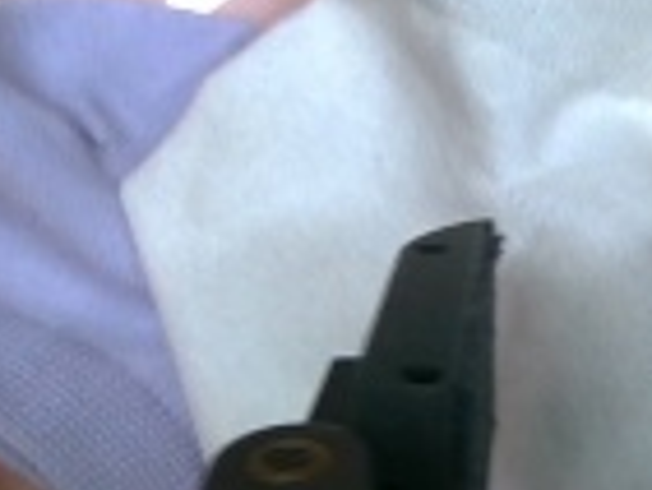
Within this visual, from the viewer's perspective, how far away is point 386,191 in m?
0.129

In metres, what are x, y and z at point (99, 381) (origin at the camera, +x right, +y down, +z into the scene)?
(-0.030, 0.019, 0.147)

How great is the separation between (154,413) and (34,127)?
0.135 feet

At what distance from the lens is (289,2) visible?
5.96 inches

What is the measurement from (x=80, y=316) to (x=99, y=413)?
0.014 m

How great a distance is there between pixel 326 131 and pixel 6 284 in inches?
2.02

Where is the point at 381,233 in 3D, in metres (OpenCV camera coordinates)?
(0.007, -0.001, 0.128)

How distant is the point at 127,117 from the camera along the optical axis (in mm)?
151

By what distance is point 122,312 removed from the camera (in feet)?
0.490

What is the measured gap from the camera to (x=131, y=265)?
148 millimetres

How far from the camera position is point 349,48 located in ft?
0.441

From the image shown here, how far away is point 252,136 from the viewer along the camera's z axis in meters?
0.135

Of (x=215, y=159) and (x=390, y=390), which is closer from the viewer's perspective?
(x=390, y=390)

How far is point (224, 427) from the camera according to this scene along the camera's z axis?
0.128 meters

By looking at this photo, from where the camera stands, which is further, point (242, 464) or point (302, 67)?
point (302, 67)
